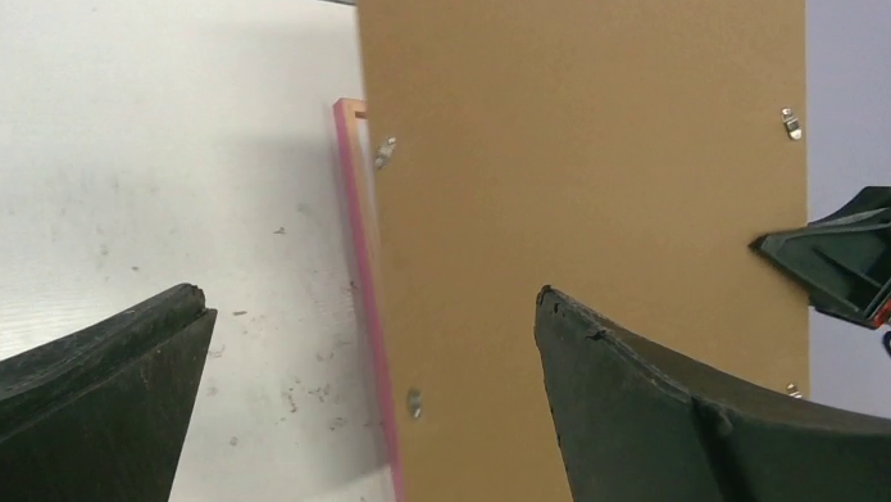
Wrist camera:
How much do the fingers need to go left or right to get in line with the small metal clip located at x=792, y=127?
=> 27.6cm to the right
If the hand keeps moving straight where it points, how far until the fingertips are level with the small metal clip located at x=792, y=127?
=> 21.1cm
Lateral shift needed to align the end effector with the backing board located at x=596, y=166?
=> 14.4cm to the right
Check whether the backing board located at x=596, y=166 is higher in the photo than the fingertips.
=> yes
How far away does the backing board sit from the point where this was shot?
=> 37.5cm
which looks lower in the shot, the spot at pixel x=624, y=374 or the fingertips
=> the spot at pixel x=624, y=374
